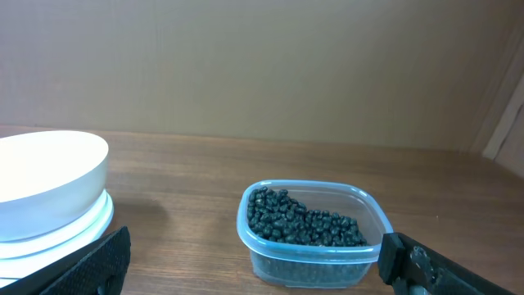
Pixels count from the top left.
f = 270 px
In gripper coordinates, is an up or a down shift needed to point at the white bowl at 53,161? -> down
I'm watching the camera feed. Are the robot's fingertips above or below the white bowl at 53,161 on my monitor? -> below
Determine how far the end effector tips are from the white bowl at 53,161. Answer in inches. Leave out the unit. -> 15.6
